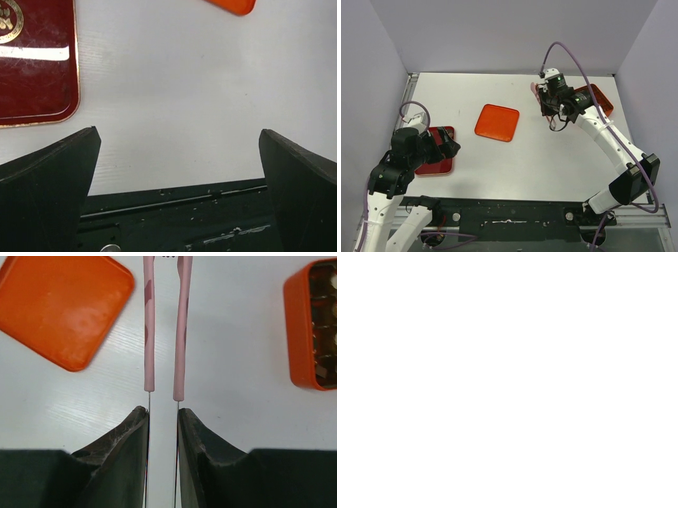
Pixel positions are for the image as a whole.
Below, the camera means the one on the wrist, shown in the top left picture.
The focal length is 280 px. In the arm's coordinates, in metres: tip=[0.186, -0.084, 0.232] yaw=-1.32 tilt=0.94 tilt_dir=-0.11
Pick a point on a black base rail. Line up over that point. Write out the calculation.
Black base rail: pixel (169, 214)
Where the gripper would land: (110, 111)
Gap right in the picture ~ 0.084 m
Gap up in the picture ~ -0.153 m
Picture right, in the arm's axes = (cos(yaw), sin(yaw)) = (cos(-1.32), sin(-1.32)) = (0.248, -0.969)
Picture up, in the arm's axes = (-sin(yaw), cos(yaw)) = (0.969, 0.248)
Move = gap right * picture right + gap up * picture up = 0.084 * (0.248, -0.969) + (-0.153) * (0.969, 0.248) = (-0.127, -0.119) m
New position = tip + move = (0.186, -0.084) + (-0.127, -0.119) = (0.059, -0.203) m
Length of the move = sqrt((-0.127)**2 + (-0.119)**2) = 0.174 m
Lined up before moving (within 0.02 m)? 0.174 >= 0.02, so no
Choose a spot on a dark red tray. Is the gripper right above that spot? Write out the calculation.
Dark red tray: pixel (11, 87)
Where the gripper would land: (110, 111)
Gap right in the picture ~ -0.109 m
Gap up in the picture ~ 0.029 m
Picture right, in the arm's axes = (cos(yaw), sin(yaw)) = (cos(-1.32), sin(-1.32)) = (0.248, -0.969)
Picture up, in the arm's axes = (-sin(yaw), cos(yaw)) = (0.969, 0.248)
Move = gap right * picture right + gap up * picture up = -0.109 * (0.248, -0.969) + 0.029 * (0.969, 0.248) = (0.001, 0.113) m
New position = tip + move = (0.186, -0.084) + (0.001, 0.113) = (0.187, 0.029) m
Length of the move = sqrt(0.001**2 + 0.113**2) = 0.113 m
Lined up (within 0.02 m)? 0.113 >= 0.02, so no
